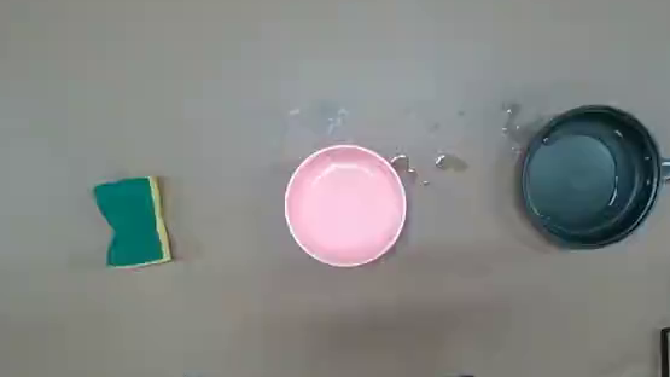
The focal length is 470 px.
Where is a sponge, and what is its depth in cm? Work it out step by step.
Position in the image: (132, 222)
Opposite edges: (124, 178), (139, 267)
Size in pixels = √((139 − 124)² + (267 − 178)²) = 90 px
Real size ≈ 10.5 cm
Distance = focal length × real size / size in pixels = 470 × 10.5 / 90 = 54.8 cm
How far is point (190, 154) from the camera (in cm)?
56.3
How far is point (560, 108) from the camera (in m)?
0.550
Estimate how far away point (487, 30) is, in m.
0.538
